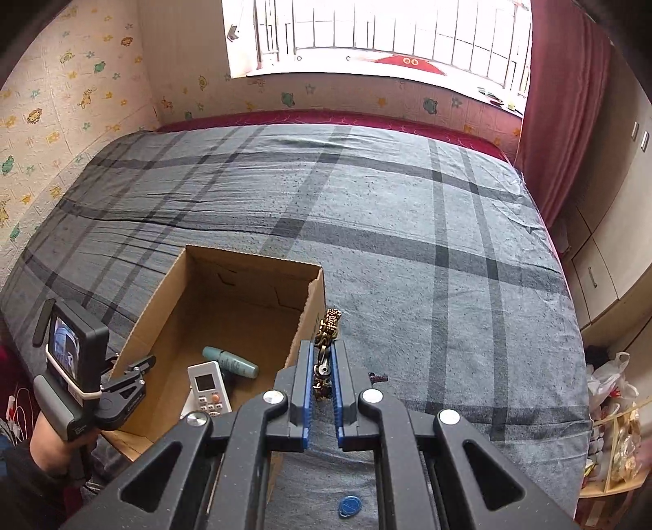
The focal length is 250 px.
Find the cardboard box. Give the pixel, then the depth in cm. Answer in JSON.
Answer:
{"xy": [228, 281], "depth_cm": 37.3}

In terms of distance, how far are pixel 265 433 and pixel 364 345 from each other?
299mm

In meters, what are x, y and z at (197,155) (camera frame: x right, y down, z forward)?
(-0.438, -0.447, 0.724)

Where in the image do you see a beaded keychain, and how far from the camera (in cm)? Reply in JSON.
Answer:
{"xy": [328, 326], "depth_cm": 13.8}

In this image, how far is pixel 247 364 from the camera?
1.029 feet

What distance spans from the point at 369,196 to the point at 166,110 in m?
1.581

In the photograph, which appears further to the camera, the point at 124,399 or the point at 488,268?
the point at 488,268

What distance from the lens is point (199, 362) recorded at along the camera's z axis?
1.101 ft

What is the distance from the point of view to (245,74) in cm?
93.4

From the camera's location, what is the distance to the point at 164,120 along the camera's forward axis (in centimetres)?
118.7

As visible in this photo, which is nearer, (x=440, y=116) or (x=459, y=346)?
(x=459, y=346)

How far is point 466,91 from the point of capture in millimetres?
764

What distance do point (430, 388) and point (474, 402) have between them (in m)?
0.074

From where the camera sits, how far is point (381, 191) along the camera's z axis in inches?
21.99

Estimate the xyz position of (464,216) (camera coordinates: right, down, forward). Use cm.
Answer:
(33.5, -15.7, 50.7)

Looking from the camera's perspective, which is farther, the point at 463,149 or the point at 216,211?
the point at 463,149

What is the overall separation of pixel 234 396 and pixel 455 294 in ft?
1.265

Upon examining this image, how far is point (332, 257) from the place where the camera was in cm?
44.4

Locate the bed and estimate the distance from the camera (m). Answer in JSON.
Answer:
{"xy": [407, 244], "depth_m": 0.457}

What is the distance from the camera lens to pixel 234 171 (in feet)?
2.123
